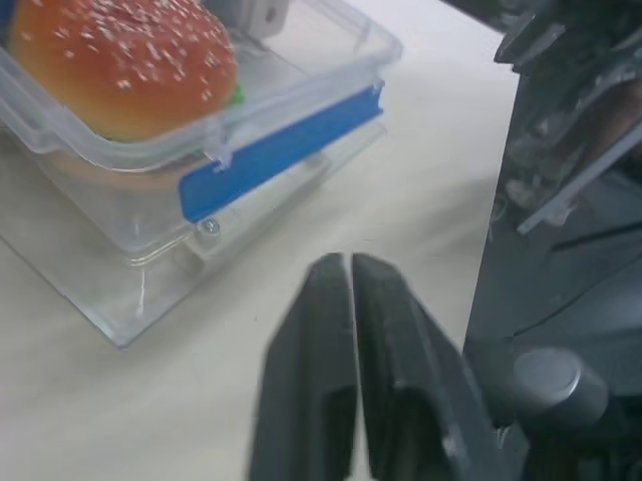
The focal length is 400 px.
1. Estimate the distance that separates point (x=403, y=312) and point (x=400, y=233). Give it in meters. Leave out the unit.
0.195
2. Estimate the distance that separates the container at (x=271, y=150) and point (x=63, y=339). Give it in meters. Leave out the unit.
0.117
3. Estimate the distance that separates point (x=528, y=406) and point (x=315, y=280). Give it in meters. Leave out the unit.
0.399
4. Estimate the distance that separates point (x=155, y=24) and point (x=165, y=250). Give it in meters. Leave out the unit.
0.100
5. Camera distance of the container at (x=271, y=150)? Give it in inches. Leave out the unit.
7.2
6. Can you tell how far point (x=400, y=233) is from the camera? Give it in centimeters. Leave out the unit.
26.1
